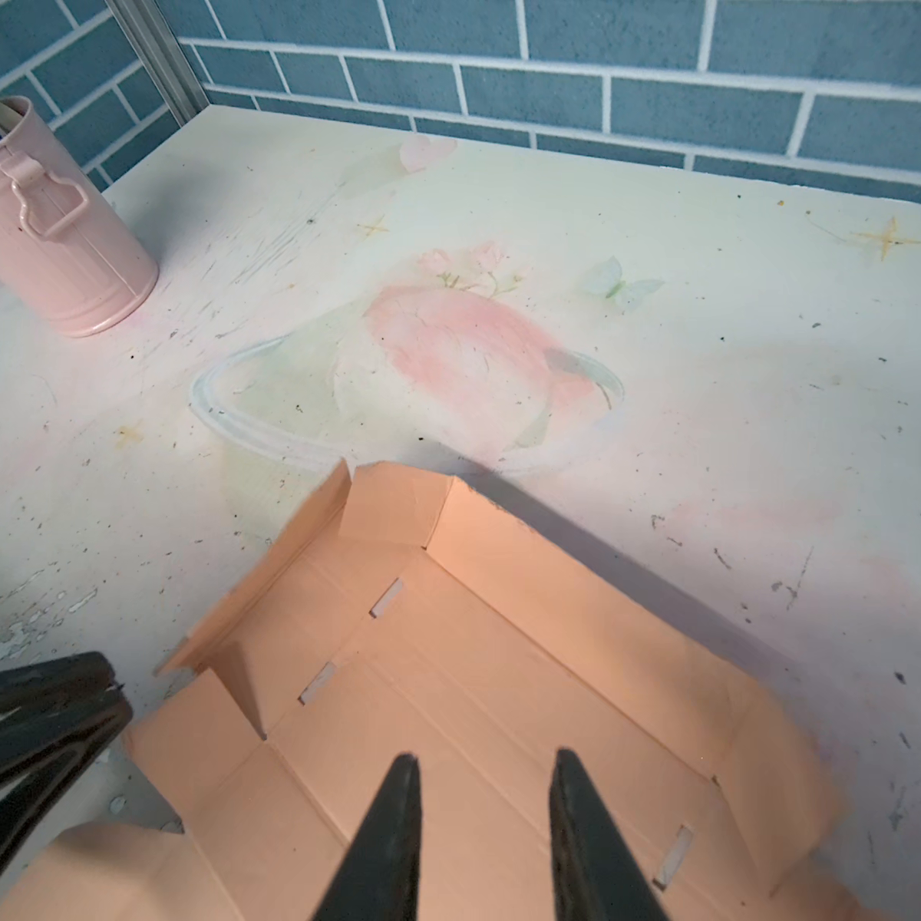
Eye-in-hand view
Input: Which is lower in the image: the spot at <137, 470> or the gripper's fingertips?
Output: the gripper's fingertips
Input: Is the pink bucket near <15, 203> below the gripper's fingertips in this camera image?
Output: no
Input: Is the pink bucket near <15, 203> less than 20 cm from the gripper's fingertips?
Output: no
